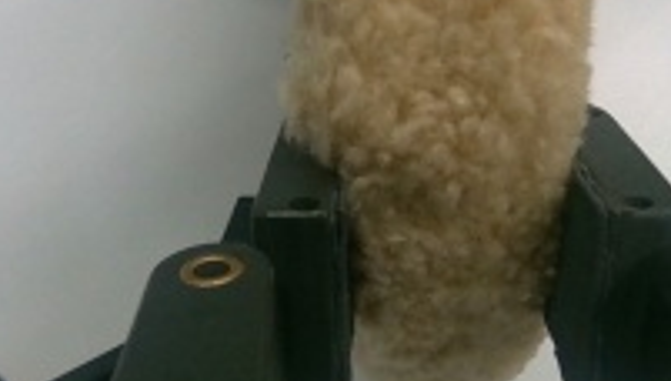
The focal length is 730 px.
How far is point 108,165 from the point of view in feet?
0.558

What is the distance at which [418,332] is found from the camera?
10.1 cm

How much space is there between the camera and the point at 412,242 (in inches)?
3.76

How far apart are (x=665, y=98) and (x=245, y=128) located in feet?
0.433

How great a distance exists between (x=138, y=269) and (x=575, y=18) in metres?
0.110

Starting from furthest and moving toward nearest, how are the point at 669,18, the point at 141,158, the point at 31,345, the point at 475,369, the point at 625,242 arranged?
the point at 669,18 > the point at 141,158 > the point at 31,345 > the point at 475,369 > the point at 625,242

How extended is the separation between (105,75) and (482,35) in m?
0.119

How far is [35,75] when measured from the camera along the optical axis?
176 millimetres

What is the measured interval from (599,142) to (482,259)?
0.024 m

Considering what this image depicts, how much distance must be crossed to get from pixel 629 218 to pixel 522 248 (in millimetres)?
17

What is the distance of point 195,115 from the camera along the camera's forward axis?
0.593 feet

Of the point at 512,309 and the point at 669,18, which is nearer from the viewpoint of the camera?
the point at 512,309

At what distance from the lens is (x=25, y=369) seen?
14.6cm

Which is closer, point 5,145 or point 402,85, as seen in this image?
point 402,85

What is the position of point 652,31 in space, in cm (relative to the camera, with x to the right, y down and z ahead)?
(10.5, -5.3, 23.2)

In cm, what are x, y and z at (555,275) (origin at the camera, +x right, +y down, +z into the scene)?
(3.0, 1.2, 9.6)

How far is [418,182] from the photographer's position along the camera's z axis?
0.092 meters

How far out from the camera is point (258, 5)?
0.201 m

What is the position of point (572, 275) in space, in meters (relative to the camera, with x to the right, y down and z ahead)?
(0.030, 0.011, 0.090)

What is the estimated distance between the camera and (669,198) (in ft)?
0.273

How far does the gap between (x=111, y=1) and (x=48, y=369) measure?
9.5 centimetres

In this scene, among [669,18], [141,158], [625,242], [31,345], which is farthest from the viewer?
[669,18]
